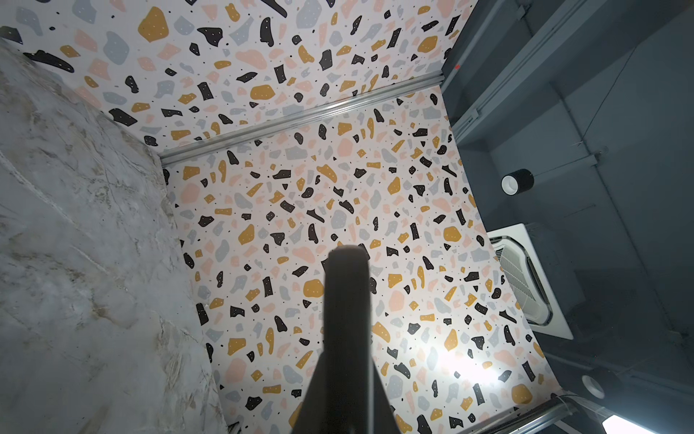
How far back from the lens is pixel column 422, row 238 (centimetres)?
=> 82.5 centimetres.
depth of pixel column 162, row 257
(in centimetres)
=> 54.9 centimetres.
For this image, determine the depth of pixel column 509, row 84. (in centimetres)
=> 223.0 centimetres.
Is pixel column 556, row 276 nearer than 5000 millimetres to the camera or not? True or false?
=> True.
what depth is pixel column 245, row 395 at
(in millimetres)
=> 669 millimetres.
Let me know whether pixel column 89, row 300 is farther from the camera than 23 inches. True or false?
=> False.
